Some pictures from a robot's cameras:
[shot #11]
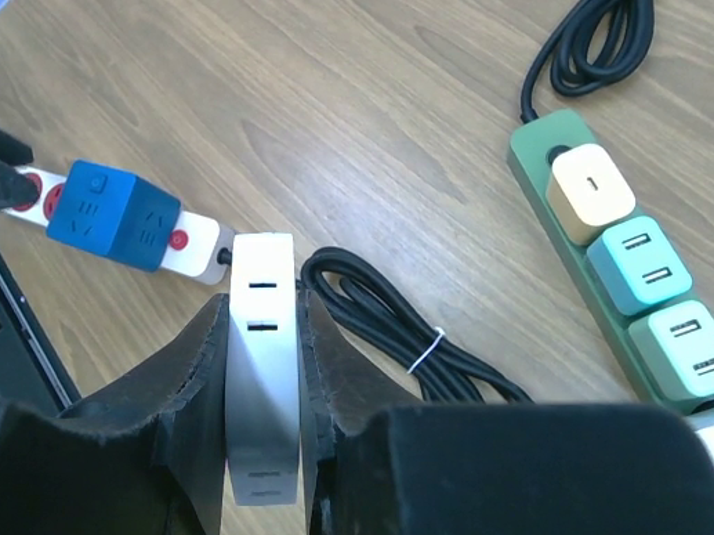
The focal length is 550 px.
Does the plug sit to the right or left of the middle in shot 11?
Right.
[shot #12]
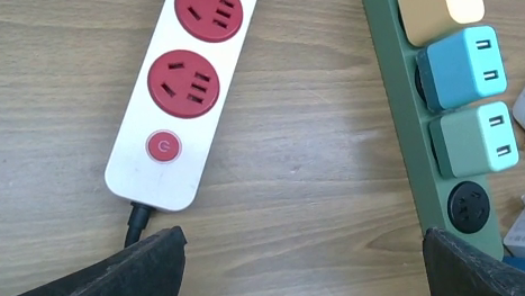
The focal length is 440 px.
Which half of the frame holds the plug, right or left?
Right.
